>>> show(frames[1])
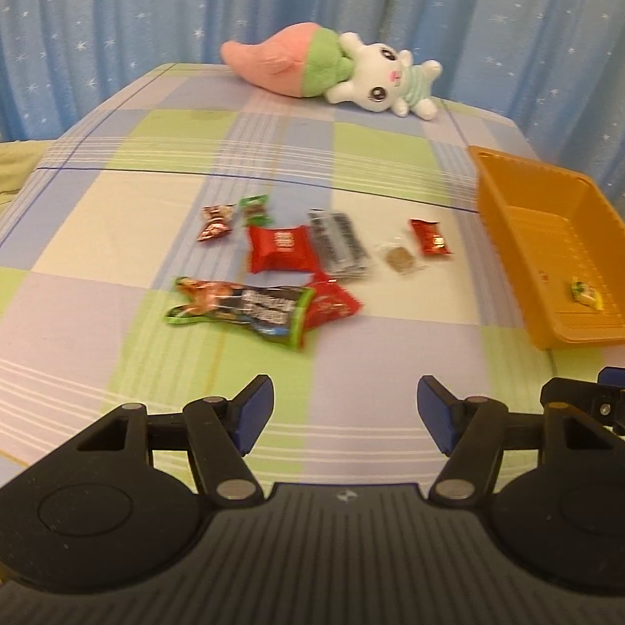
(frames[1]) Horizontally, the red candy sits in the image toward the right.
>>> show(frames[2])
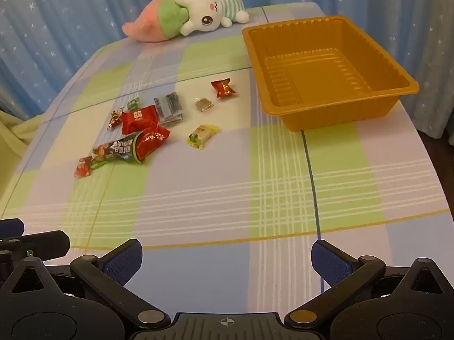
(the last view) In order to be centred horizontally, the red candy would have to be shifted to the right.
